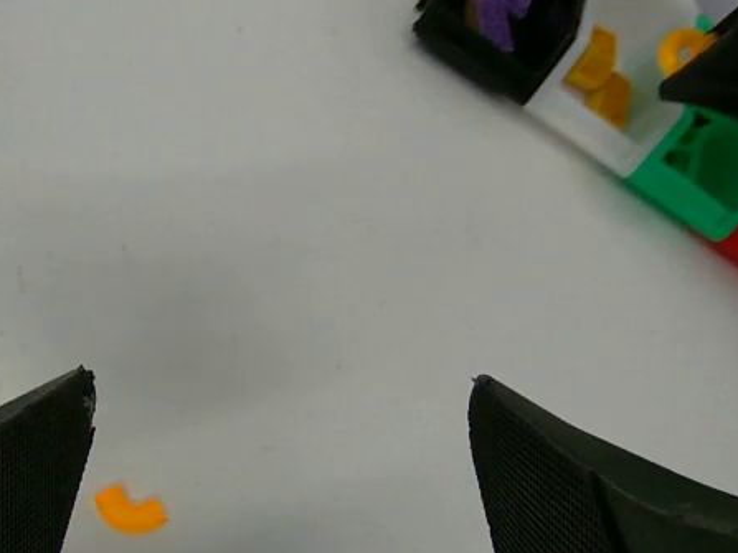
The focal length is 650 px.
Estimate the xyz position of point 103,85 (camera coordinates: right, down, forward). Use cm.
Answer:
(-18.1, -13.1, 43.0)

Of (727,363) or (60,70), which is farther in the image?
(727,363)

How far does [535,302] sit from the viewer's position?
554 millimetres

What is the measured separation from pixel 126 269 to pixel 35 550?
0.308 meters

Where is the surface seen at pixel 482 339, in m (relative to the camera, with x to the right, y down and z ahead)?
(0.088, 0.050, 0.515)

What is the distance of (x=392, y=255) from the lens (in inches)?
19.67

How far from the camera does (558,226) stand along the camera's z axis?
0.596m

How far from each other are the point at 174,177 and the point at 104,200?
5.0cm

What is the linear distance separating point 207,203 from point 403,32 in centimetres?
25.7

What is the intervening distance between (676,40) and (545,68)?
9.7cm

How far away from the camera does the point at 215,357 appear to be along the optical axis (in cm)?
40.9

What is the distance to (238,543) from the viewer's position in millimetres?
379

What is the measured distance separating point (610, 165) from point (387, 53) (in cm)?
22.7

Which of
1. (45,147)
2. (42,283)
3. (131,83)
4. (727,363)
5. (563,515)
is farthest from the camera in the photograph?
(727,363)

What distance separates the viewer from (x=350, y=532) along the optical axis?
1.363 feet

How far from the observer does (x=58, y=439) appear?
121mm

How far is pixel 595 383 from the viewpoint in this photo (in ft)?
1.831

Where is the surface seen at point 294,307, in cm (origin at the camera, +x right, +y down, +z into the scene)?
(-5.2, 2.2, 44.6)

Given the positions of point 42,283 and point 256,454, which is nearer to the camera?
point 42,283

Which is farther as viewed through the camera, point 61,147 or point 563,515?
point 61,147

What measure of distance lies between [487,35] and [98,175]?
36.7 cm

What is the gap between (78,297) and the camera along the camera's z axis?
379 millimetres

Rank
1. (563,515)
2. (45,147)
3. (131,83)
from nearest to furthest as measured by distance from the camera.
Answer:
(563,515), (45,147), (131,83)
